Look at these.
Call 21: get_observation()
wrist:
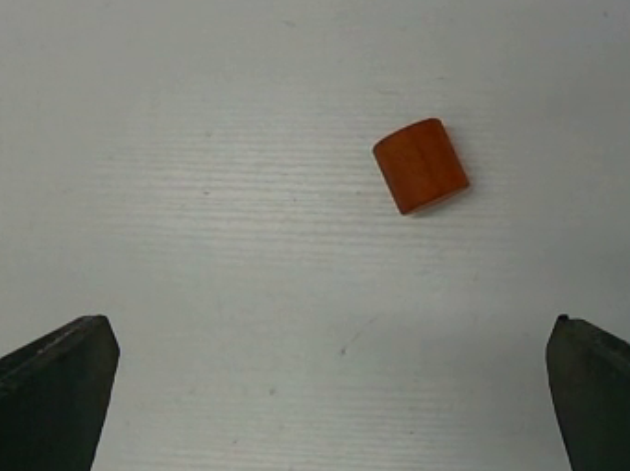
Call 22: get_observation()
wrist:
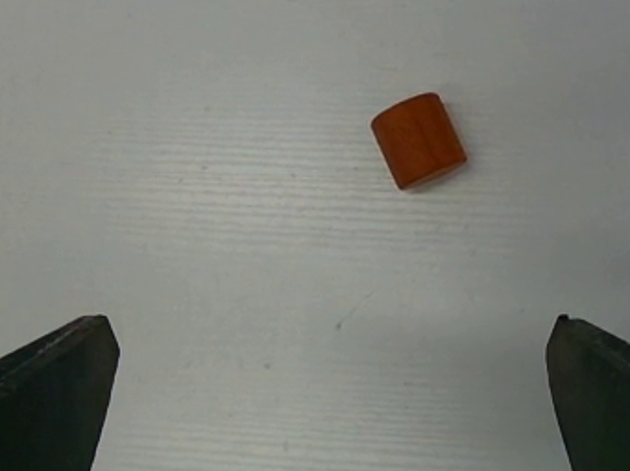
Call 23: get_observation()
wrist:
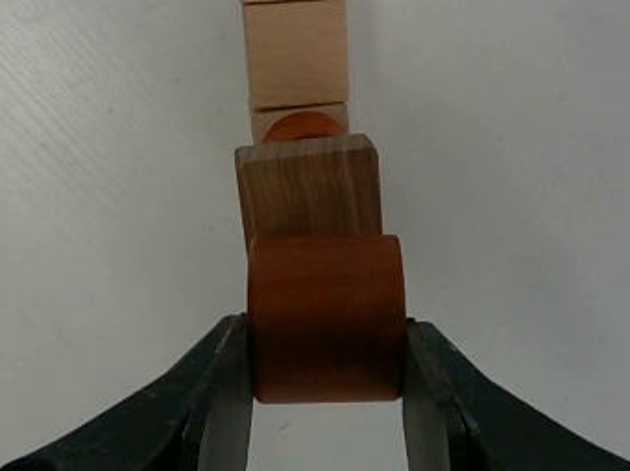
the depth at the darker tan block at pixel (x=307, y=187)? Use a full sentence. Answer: The darker tan block at pixel (x=307, y=187) sits 147 mm from the camera.
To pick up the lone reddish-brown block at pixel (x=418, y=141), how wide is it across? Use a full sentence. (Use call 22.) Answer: Side to side, the width of the lone reddish-brown block at pixel (x=418, y=141) is about 29 mm.
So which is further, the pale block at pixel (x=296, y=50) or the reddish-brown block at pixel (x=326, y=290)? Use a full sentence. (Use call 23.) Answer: Given the pale block at pixel (x=296, y=50) and the reddish-brown block at pixel (x=326, y=290), the farther one from the lens is the pale block.
